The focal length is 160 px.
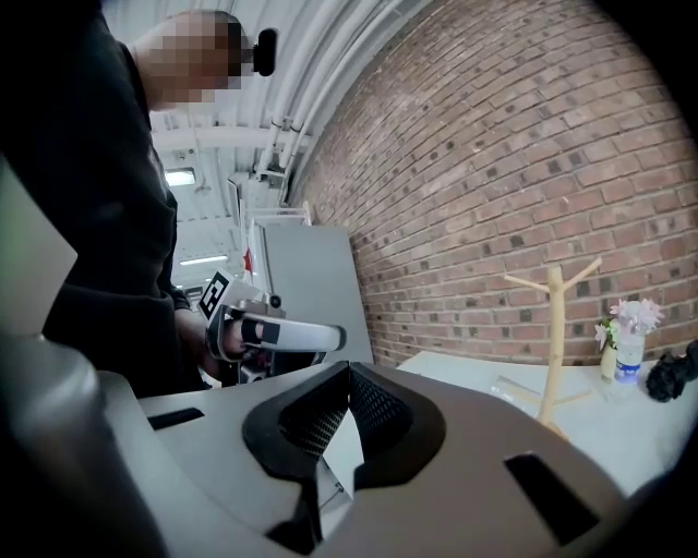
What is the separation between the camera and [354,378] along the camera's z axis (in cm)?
9.7

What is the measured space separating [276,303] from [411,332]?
73.9 centimetres

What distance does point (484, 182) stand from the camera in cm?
41.2

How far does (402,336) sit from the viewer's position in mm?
832

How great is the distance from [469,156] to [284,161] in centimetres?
167.4

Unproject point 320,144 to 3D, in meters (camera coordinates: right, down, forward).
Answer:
(-0.276, -1.264, 1.274)

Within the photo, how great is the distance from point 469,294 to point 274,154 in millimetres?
2209

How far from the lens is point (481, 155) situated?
0.391 m

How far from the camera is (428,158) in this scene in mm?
557

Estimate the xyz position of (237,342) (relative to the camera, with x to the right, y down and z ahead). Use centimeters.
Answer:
(-11.7, 6.6, 14.6)

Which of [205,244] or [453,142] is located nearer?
[453,142]

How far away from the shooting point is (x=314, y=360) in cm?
16.5

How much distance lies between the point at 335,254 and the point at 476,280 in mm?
702

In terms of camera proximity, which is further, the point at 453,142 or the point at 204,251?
the point at 204,251

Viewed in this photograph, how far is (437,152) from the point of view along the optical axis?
51.6 cm

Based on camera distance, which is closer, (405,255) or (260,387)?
(260,387)

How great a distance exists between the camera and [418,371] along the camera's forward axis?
1.888ft
